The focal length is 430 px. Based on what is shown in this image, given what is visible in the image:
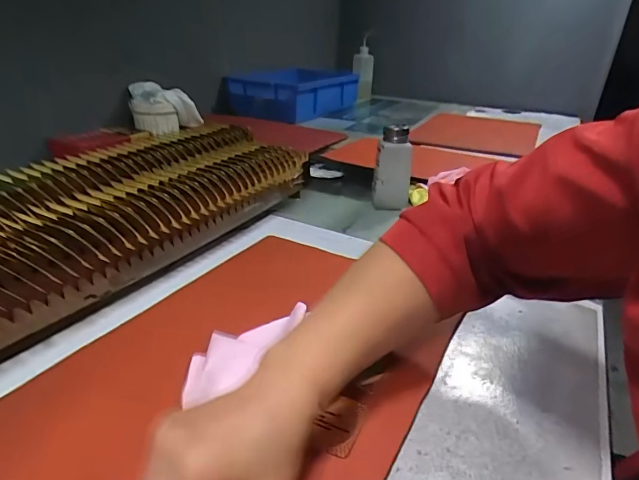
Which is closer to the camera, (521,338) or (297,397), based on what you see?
(297,397)

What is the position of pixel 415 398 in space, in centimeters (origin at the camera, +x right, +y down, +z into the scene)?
(7.4, 12.1, 33.1)

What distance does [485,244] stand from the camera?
292 millimetres

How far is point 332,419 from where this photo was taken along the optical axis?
30.3cm

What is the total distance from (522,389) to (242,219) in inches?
15.46

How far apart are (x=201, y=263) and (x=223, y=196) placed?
0.286ft

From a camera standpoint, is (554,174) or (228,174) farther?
(228,174)

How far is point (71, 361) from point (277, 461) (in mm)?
221

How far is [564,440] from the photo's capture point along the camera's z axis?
30.5 cm

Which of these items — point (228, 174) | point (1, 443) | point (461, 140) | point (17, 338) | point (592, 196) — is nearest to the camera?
point (592, 196)

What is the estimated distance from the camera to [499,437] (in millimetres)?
306

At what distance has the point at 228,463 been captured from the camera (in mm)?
202

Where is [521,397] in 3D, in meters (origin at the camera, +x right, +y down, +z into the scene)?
(0.159, 0.124, 0.341)

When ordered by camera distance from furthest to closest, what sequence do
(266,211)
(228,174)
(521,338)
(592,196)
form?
(266,211) → (228,174) → (521,338) → (592,196)

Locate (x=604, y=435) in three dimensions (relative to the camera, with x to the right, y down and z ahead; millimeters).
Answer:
(204, 140, 309)

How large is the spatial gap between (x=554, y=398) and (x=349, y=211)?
0.438 m

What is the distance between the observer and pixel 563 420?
32.4 centimetres

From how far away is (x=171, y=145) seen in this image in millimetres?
597

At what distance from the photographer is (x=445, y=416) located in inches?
12.61

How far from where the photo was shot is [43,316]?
36.7 centimetres

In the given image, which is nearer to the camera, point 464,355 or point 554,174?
point 554,174

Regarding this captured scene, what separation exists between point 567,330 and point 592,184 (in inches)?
8.86

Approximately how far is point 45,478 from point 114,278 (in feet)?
0.661
